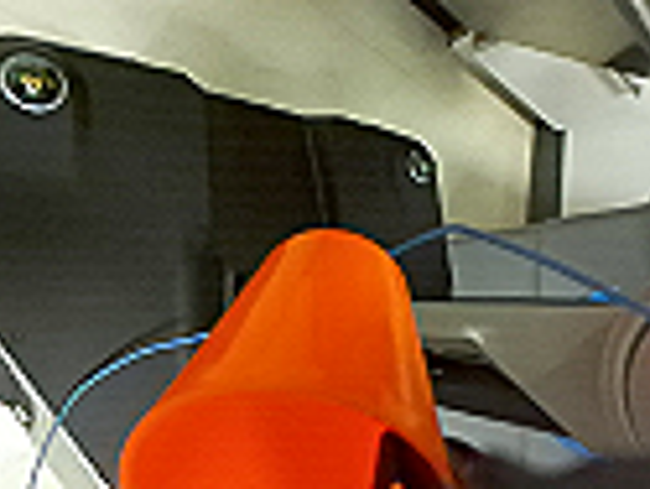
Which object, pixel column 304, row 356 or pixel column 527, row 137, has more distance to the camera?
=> Pixel column 527, row 137.
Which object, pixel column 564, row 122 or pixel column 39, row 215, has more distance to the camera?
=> Pixel column 564, row 122.
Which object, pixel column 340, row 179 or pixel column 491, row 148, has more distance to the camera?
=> Pixel column 491, row 148.
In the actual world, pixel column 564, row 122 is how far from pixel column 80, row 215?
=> About 151.6 cm.
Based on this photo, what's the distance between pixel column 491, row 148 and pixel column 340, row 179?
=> About 97.4 cm.
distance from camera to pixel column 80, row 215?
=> About 45.9 cm.
